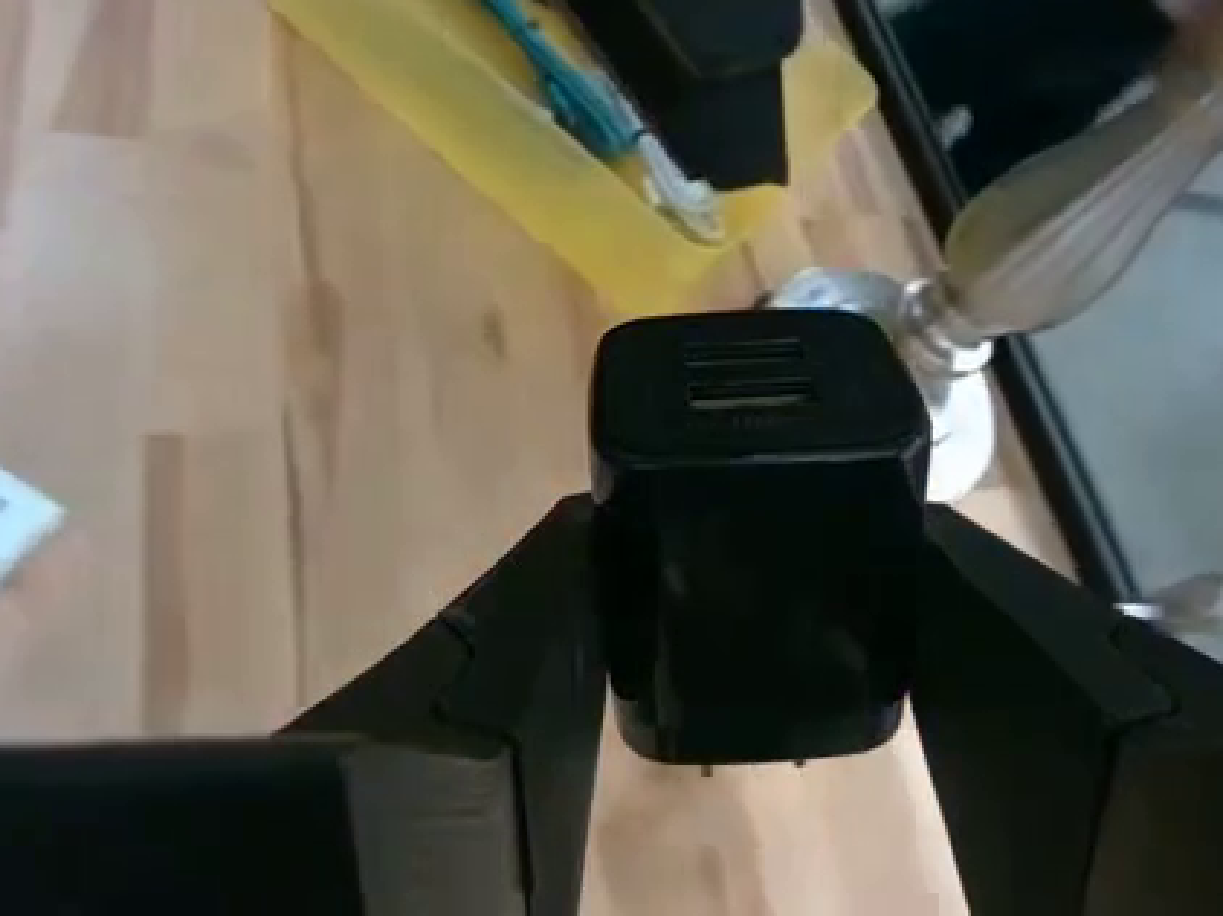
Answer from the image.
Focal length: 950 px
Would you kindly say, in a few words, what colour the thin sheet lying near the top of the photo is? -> Bright yellow
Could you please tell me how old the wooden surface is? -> I can't tell how old the wooden surface is from a photo.
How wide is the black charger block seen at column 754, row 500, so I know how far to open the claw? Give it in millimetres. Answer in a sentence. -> I'd put it at 32 mm.
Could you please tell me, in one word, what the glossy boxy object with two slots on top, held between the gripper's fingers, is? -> Charger
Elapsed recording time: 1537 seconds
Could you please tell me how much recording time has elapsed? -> The elapsed recording time is 1537 seconds.
